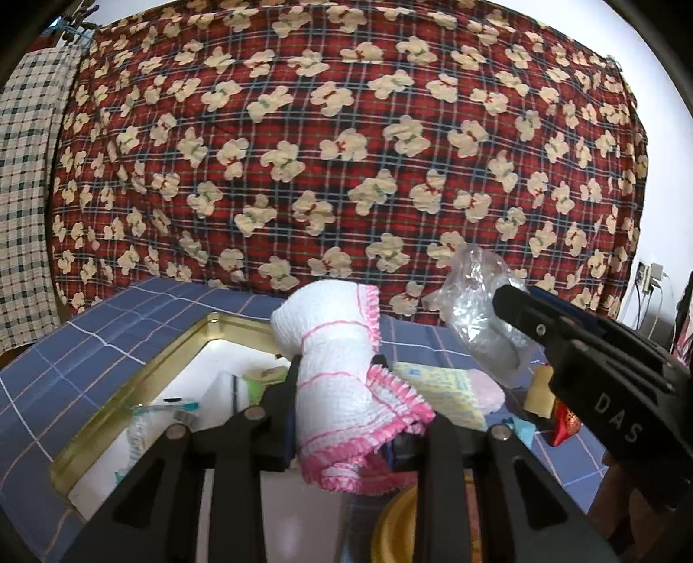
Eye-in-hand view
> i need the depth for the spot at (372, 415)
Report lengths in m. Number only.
0.076
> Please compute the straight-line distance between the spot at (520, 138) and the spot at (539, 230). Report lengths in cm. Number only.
19.3
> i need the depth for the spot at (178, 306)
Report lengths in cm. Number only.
40.4
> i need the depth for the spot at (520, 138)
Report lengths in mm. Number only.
343
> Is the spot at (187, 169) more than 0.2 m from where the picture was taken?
Yes.
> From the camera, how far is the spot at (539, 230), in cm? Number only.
42.2
